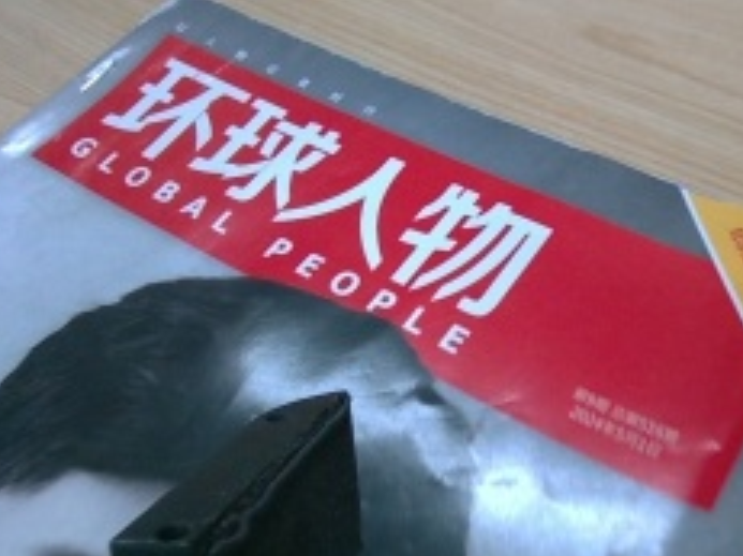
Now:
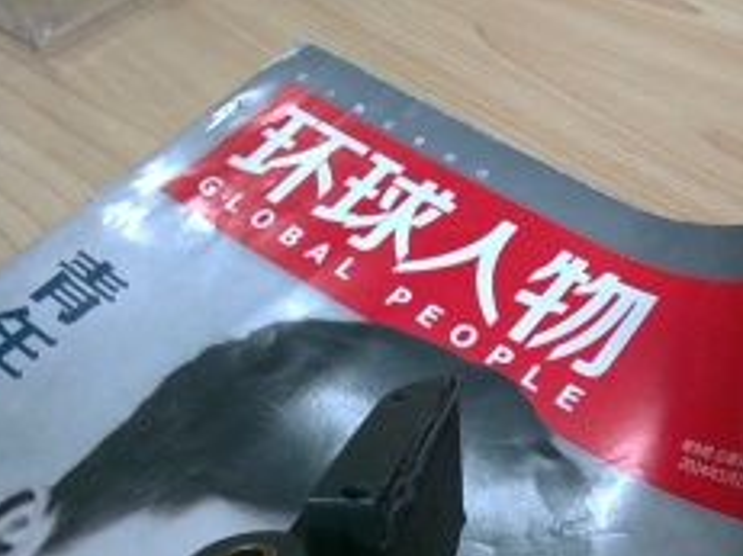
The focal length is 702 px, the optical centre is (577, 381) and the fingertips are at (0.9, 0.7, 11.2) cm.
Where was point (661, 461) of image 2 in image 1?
[550, 408]
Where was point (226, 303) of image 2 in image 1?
[97, 267]
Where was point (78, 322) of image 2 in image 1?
out of view
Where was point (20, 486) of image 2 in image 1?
out of view
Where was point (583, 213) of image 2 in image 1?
[475, 142]
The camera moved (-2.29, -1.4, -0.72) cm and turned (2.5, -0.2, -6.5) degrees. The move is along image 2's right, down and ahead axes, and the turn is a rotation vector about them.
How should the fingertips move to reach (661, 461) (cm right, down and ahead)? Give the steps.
Match in image 1: (550, 408)
Lens distortion: small
With the camera's turn undone = (550, 408) rotated by (-2.5, 0.2, 6.5) degrees = (548, 436)
Disparity in x = 548 - 661 = -113 px
Pixels from centre = 548 - 577 = -29 px
Depth = (focal length * move right - pixels from centre * move ahead) / disparity = (702 * (-2.29) - (-29) * (-0.72)) / (-113) = (-1607.58 - 20.88) / (-113) = -1628.46 / (-113) = 14.4 cm
Right of the camera = (x - centre x) * depth / focal length = (661 - 577) * 14.4 / 702 = 1.7 cm
Down from the camera = (y - centre y) * depth / focal length = (461 - 381) * 14.4 / 702 = 1.6 cm
Offset = (right, down, depth) - fingertips = (1.7, 1.6, 14.4) - (0.9, 0.7, 11.2) = (0.8, 0.9, 3.2) cm
Would the fingertips close on that exact spot? no
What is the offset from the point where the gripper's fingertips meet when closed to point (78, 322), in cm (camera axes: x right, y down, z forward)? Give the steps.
Match in image 1: out of view, so can't triangulate
Estimated depth ≈ 16.4 cm
Right of the camera = (x - centre x) * depth / focal length = (78 - 577) * 16.4 / 702 = -11.7 cm
Down from the camera = (y - centre y) * depth / focal length = (322 - 381) * 16.4 / 702 = -1.4 cm
Offset = (right, down, depth) - fingertips = (-11.7, -1.4, 16.4) - (0.9, 0.7, 11.2) = (-12.6, -2.1, 5.2) cm
Would the fingertips close on that exact spot? no
